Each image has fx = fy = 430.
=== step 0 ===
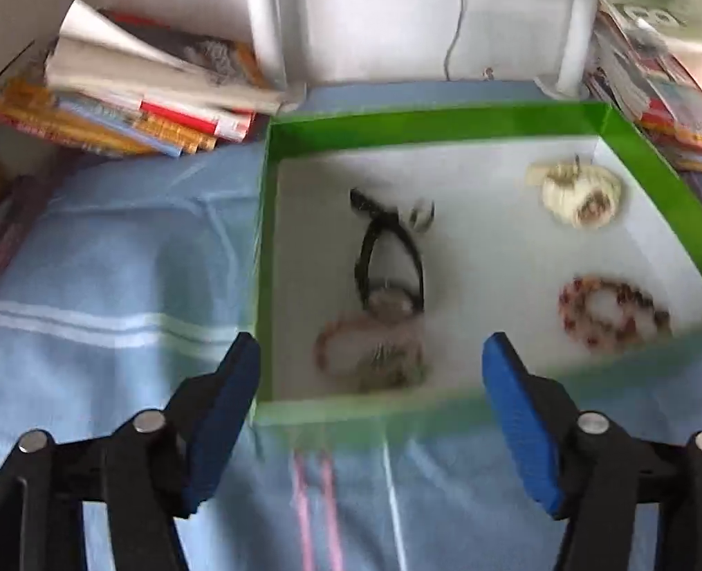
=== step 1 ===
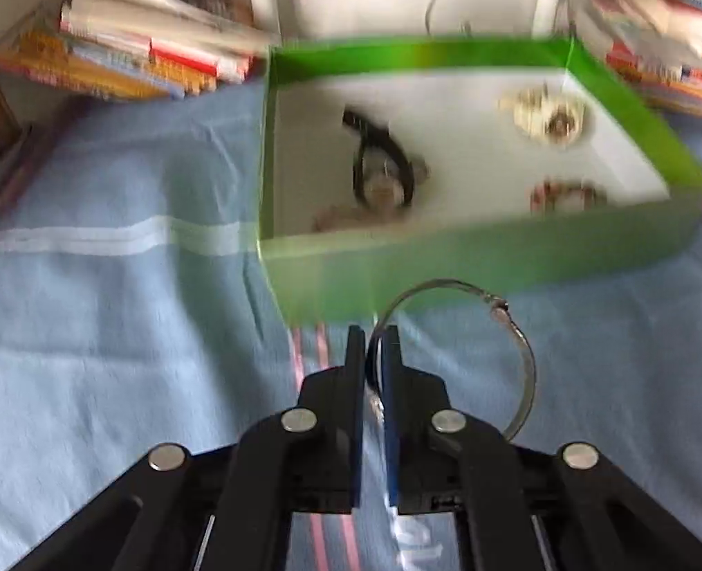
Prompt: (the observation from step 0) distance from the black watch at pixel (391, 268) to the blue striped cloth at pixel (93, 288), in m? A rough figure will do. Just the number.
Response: 0.22

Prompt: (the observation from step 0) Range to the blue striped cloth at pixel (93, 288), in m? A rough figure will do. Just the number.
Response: 0.28

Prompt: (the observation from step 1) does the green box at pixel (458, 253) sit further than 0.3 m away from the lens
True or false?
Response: false

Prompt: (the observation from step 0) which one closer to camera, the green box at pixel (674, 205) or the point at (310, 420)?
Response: point at (310, 420)

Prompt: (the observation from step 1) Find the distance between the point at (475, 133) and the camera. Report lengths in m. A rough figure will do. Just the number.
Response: 0.33

